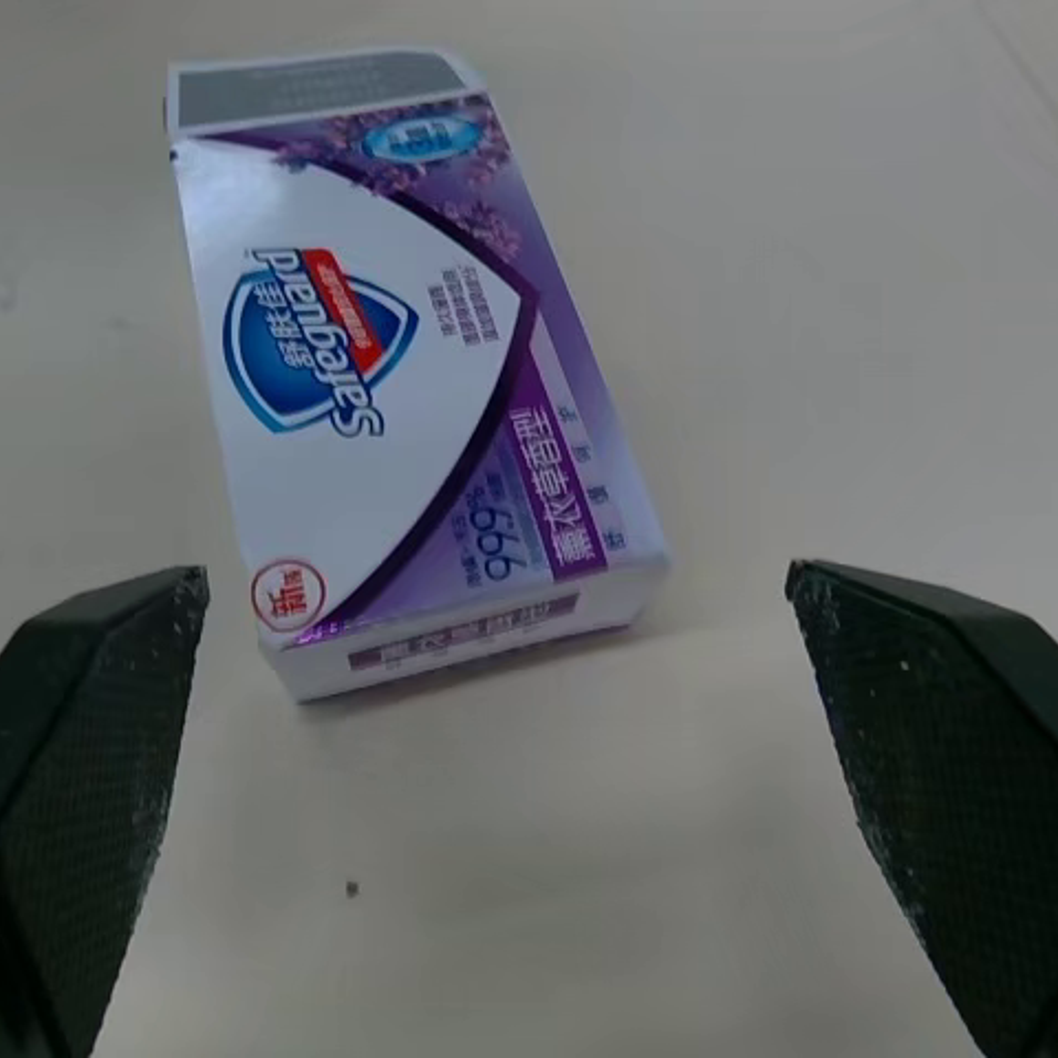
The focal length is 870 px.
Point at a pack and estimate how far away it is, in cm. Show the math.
Position in the image: (404, 355)
Opposite edges: (212, 391), (574, 306)
Span in the image = √((574 - 212)² + (391 - 306)²) = 372 px
Physical span ≈ 5.9 cm
Depth = focal length · physical span / span in the image = 870 · 5.9 / 372 = 13.8 cm
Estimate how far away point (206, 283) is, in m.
0.14
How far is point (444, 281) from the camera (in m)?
0.14
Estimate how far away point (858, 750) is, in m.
0.09
